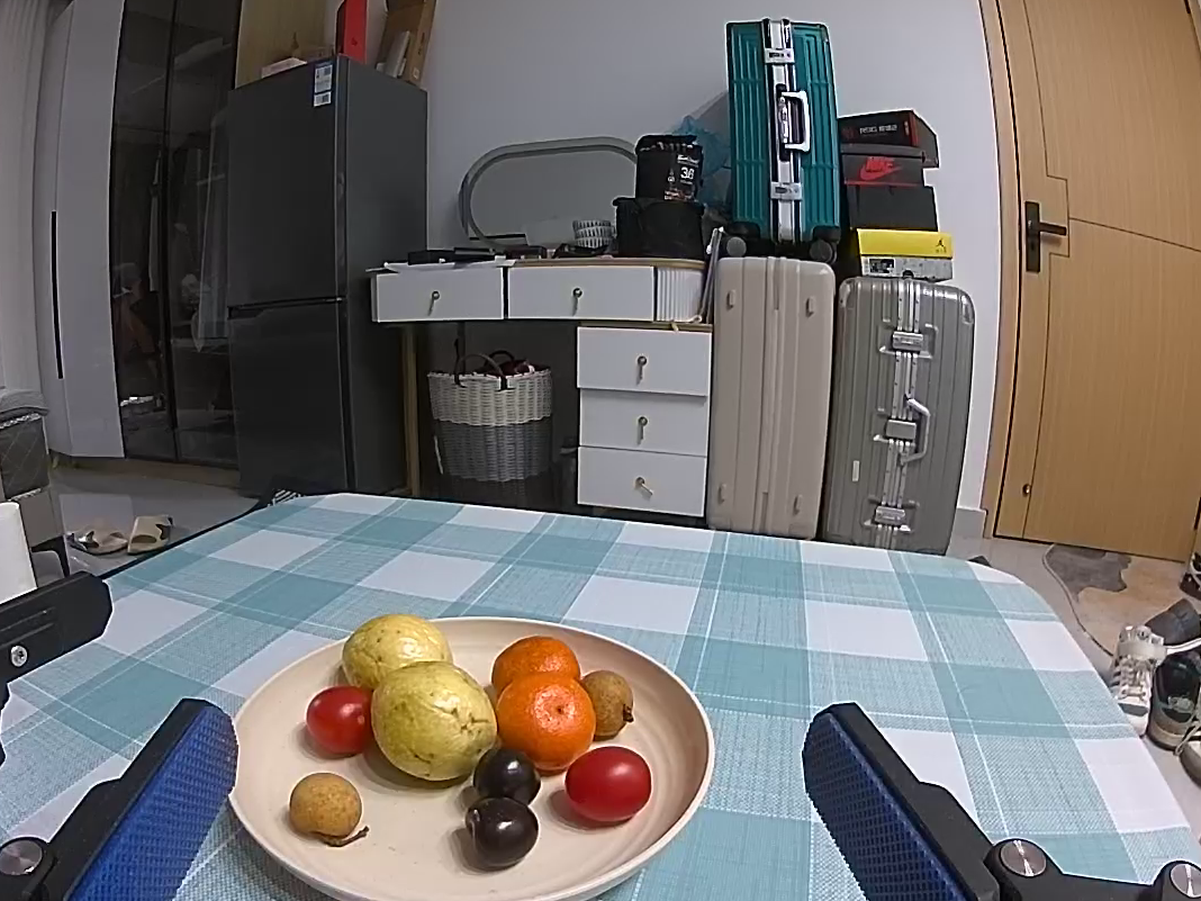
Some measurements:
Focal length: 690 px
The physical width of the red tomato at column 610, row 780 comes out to 0.032 meters.
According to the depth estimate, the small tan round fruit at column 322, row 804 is 0.236 meters from the camera.
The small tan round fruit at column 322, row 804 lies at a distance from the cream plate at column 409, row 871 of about 0.041 meters.
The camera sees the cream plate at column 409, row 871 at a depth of 0.229 meters.
